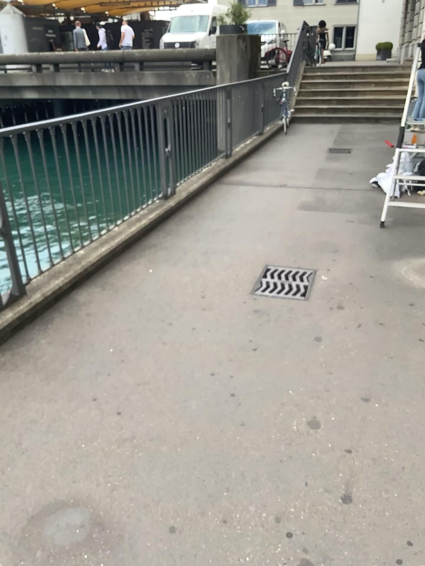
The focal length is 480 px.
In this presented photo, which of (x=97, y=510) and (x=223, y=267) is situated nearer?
(x=97, y=510)

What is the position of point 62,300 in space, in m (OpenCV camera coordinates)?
(-1.05, 0.17, 3.33)

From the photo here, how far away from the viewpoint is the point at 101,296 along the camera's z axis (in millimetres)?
3387

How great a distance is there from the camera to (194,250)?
13.8ft

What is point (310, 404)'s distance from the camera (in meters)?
2.26

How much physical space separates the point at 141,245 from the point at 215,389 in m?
2.22

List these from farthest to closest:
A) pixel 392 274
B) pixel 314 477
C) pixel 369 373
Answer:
pixel 392 274, pixel 369 373, pixel 314 477

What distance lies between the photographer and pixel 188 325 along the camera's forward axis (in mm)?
2996

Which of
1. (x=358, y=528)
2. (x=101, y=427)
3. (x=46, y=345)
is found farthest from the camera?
(x=46, y=345)

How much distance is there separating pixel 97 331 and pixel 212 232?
1.97 meters

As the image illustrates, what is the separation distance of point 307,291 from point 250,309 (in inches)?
19.9

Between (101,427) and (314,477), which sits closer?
(314,477)

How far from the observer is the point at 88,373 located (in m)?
2.53

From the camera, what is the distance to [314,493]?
1.80 metres

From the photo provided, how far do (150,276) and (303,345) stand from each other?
4.71 feet

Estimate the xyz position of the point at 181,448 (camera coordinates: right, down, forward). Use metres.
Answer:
(-0.13, 0.73, 2.02)

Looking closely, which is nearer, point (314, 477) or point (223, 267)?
point (314, 477)

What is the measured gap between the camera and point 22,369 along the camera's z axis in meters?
2.58

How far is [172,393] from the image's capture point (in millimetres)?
2373

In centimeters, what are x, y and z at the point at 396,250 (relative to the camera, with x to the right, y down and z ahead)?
(158, -23, 407)

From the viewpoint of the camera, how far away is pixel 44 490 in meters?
1.83

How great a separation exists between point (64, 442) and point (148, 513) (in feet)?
1.79

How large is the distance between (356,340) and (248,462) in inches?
45.2
